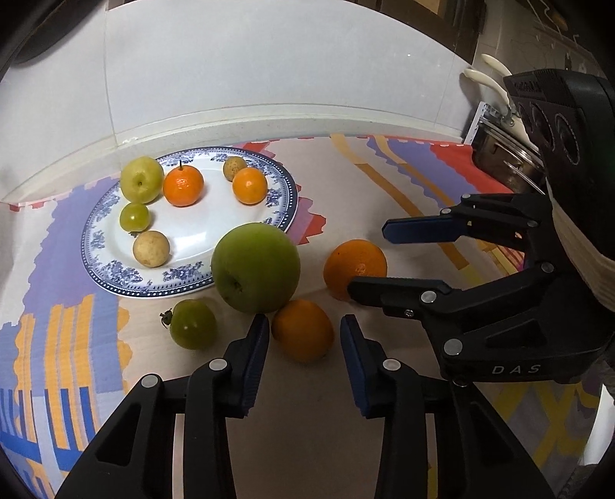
1. To reach the green fruit located at x=255, y=260, which is stationary, would the blue-patterned plate located at x=193, y=229 move closer to the camera or farther from the camera?
closer
2. In the wrist camera's frame, what's the left/right, up/down and forward/back translation from the blue-patterned plate located at x=193, y=229 to the orange located at x=357, y=257?
right 12.6cm, down 2.4cm, back 4.6cm
3. Compared with 3cm, is the green fruit located at x=255, y=260 wider? Yes or no?
yes
4. The green fruit located at x=255, y=260: which way does the orange located at x=357, y=257 have to move to get there, right or left?
left
